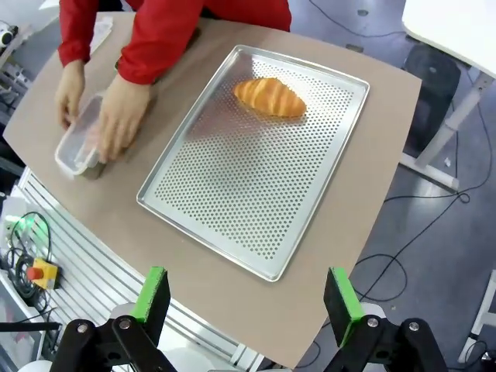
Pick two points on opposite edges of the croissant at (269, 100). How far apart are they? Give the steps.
Physical size ≈ 7.1 cm
Edge pixels: (263, 114), (279, 79)
Size in pixels = √((279 − 263)² + (114 − 79)²) = 38 px
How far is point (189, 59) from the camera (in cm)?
60.6
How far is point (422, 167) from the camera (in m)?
1.229
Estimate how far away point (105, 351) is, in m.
0.080
